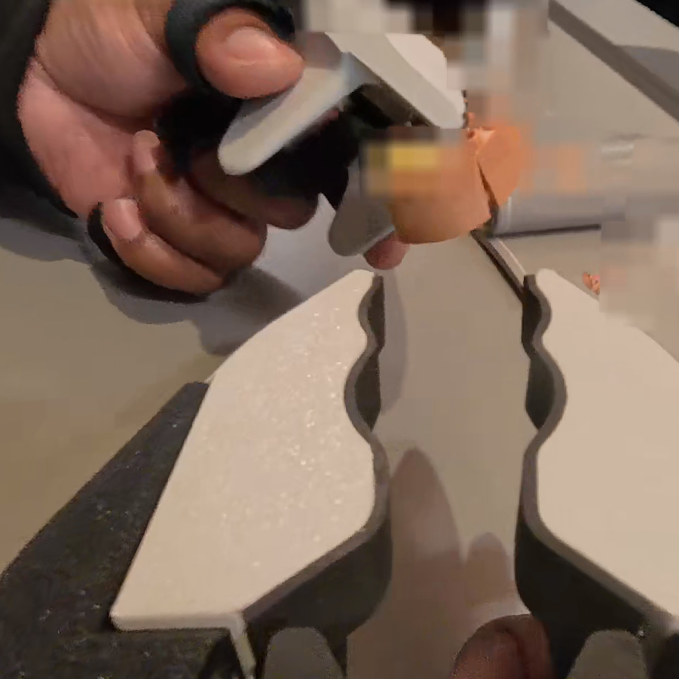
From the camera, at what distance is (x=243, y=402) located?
0.310 ft

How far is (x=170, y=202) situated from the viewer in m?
0.21

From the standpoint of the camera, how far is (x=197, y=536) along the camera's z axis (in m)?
0.07

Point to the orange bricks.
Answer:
(444,194)

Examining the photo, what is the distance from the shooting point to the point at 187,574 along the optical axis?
0.07 meters

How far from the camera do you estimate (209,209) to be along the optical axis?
0.21 m

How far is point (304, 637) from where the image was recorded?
0.204ft
